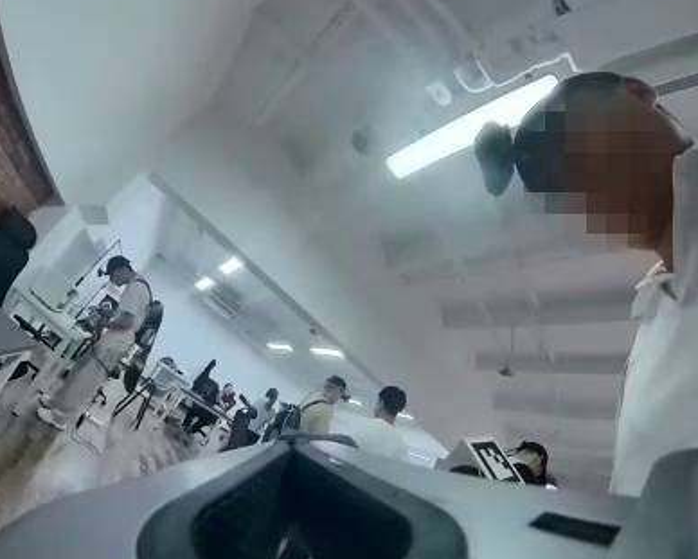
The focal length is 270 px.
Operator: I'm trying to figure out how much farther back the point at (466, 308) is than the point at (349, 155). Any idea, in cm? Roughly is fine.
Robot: It's 130 cm farther away.
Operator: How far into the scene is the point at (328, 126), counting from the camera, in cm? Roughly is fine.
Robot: Close to 223 cm.
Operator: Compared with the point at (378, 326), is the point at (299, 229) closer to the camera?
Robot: yep
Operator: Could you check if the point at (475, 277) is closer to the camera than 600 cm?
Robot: yep
